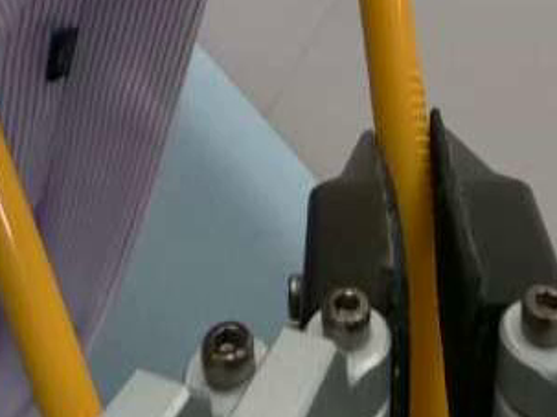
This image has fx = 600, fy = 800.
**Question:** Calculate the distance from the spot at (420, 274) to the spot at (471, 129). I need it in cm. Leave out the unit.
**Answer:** 46.9

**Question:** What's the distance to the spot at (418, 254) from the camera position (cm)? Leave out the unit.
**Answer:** 11.9

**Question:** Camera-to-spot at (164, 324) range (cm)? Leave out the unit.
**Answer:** 53.6

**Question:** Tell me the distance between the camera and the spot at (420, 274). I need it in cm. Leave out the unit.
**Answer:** 11.9

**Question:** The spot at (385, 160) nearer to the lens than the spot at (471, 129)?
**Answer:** yes

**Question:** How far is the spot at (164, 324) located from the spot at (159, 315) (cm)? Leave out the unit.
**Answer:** 0.8

